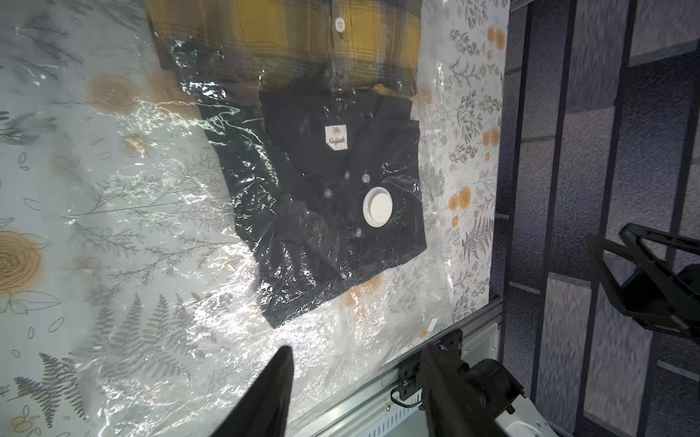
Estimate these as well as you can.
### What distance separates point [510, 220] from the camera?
roughly 65.5 centimeters

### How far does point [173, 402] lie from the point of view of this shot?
roughly 24.8 centimeters

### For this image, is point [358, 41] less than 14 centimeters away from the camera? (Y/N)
N

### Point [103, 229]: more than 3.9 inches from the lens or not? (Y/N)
Y

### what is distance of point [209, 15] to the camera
roughly 19.8 centimeters

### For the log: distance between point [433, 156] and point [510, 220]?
roughly 35.9 centimeters

